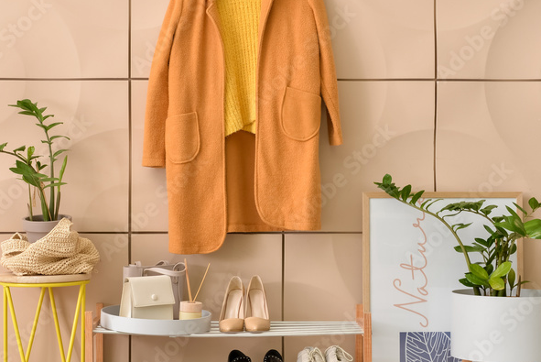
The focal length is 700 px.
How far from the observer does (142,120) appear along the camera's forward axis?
2648 millimetres

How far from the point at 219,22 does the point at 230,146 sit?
0.46 meters

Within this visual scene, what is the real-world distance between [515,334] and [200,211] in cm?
115

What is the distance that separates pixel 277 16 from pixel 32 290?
1.39 metres

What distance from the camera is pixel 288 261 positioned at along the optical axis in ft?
8.74

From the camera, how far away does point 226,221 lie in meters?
2.54

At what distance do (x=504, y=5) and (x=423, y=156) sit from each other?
0.64m

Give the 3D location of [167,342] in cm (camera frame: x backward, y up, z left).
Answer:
(-263, -61, 39)

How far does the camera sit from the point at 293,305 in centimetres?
267

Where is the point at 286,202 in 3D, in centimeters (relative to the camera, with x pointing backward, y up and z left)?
(-258, -8, -6)

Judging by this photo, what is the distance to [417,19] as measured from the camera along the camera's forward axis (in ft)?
8.88

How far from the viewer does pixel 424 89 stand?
2707mm

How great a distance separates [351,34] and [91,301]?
1.43 m

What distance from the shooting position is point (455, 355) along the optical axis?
2.41 m

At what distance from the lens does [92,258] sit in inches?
94.8

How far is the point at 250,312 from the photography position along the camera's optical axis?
2572 millimetres

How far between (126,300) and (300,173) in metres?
0.77

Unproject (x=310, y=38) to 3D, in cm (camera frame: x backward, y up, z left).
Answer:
(-261, 53, -15)
